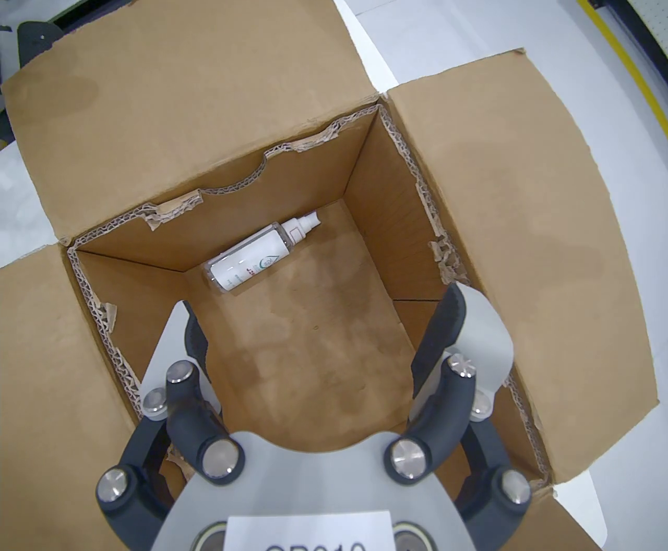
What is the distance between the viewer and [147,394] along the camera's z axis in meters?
0.079

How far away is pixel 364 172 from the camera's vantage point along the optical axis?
230 mm

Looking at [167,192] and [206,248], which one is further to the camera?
[206,248]

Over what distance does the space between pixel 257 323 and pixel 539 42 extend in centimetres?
178.8

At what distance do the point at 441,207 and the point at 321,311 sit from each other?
0.191 m

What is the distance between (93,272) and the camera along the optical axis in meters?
0.163

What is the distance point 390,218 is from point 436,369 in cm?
16.7

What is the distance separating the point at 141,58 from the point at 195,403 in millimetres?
206

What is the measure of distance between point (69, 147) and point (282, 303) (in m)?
0.228

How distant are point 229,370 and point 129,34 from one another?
312mm

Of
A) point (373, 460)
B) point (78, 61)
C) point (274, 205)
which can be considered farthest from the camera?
point (274, 205)

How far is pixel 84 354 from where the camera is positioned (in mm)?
146

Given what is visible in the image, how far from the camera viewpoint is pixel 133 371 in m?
0.160

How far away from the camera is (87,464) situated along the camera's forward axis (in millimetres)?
136

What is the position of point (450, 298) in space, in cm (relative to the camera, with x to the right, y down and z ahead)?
(4.6, 0.9, 9.4)

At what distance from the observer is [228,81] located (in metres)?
0.155

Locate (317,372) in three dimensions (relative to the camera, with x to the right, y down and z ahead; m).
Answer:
(-0.012, 0.120, 0.307)

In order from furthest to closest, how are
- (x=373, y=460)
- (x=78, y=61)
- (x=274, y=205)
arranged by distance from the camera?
1. (x=274, y=205)
2. (x=78, y=61)
3. (x=373, y=460)

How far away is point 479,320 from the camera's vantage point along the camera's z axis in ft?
0.268

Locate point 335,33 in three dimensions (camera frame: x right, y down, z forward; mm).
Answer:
(6, -165, 161)

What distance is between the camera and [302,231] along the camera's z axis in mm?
298

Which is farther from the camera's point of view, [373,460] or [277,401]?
[277,401]

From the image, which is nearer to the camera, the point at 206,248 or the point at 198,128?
the point at 198,128
